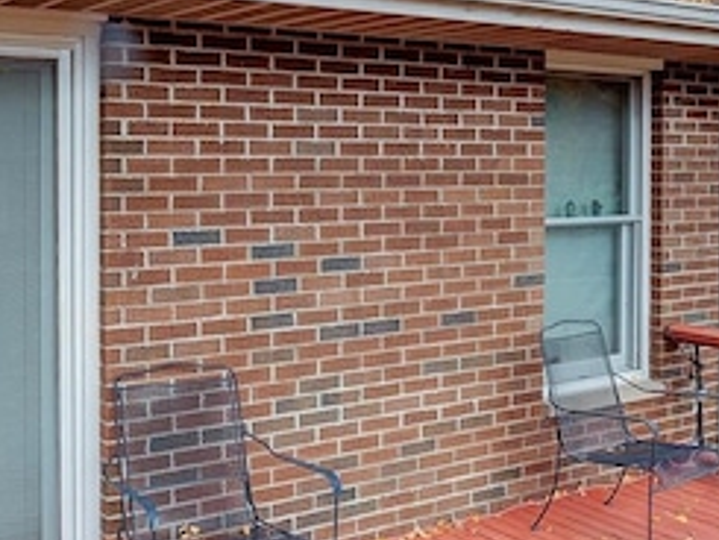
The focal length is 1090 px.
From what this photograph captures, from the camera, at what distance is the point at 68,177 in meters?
3.71

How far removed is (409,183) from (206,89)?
3.47 ft

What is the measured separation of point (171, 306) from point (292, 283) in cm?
56

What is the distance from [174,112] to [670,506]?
3068 mm

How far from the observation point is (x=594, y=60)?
544 cm

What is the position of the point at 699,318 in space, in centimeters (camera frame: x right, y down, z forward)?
(179, 26, 604)

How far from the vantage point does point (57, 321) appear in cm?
375

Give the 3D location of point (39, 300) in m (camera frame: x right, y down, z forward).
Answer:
(-1.12, 0.11, 3.72)

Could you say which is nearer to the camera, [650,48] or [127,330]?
[127,330]

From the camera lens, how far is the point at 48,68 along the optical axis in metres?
3.68

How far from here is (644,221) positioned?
578cm

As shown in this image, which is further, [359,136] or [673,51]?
[673,51]

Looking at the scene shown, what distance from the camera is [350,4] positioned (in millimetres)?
3684

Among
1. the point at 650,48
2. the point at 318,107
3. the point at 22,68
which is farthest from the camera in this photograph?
the point at 650,48

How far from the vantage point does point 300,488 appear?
4382 mm

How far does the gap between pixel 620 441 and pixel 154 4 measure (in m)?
2.95

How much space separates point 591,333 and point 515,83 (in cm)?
131

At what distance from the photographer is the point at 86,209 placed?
3742 millimetres

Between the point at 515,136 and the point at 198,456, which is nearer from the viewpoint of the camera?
the point at 198,456

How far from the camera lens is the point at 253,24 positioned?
4.10 metres

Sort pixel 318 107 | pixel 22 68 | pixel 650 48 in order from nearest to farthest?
pixel 22 68 < pixel 318 107 < pixel 650 48

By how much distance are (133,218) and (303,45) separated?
1028 millimetres

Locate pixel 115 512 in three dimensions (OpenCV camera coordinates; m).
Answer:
(-0.88, 0.87, 3.84)
